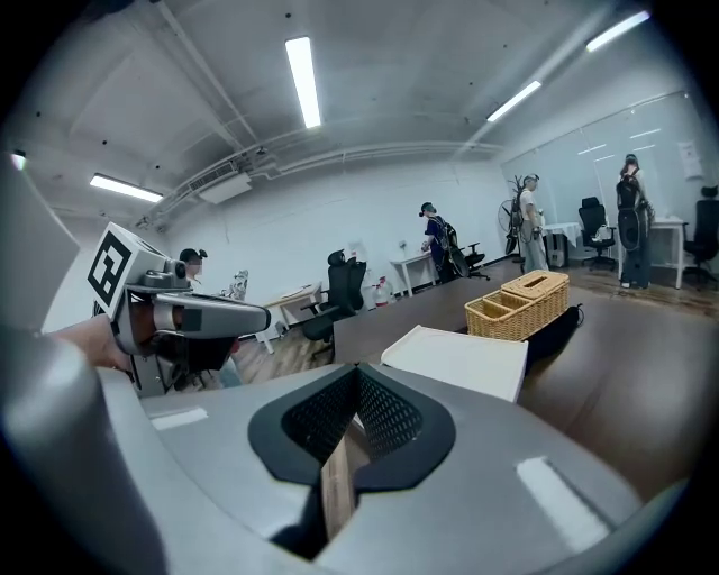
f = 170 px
Q1. I need to know which of the spot at pixel (270, 219) and the spot at pixel (360, 281) is farther from the camera.
A1. the spot at pixel (270, 219)

Q2. Report the depth value at the spot at pixel (437, 167). No need to be exact.
A2. 3.0 m

Q3. In this image, is the spot at pixel (307, 265) over 6 m away from the camera? (yes/no)
A3. no

